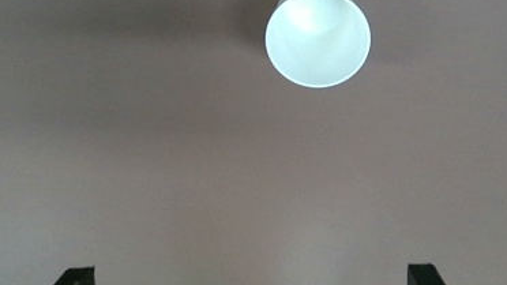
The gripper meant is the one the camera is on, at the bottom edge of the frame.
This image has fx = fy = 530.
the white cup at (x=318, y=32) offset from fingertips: Right by 4.1 centimeters, up by 6.8 centimeters, forward by 30.1 centimeters
